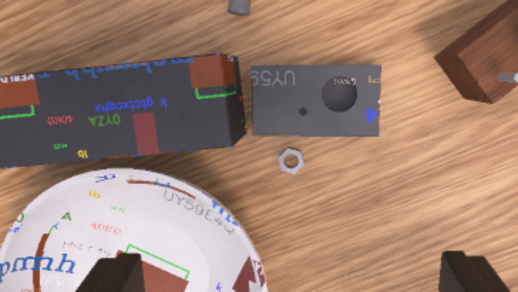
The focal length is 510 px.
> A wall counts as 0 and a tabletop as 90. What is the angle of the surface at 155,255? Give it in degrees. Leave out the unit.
90
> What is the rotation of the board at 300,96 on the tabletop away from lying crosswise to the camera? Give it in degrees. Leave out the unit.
1
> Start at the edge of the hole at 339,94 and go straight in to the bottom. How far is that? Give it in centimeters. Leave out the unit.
1.5
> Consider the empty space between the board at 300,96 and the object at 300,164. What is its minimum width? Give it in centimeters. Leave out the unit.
0.9
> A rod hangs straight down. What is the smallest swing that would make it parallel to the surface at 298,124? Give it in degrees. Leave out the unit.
90
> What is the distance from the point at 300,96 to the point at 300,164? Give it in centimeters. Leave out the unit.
4.8
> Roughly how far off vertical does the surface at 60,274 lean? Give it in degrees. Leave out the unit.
56
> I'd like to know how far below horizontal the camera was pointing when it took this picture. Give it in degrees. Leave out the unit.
80
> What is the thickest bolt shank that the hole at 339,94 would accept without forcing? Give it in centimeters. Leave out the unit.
2.3
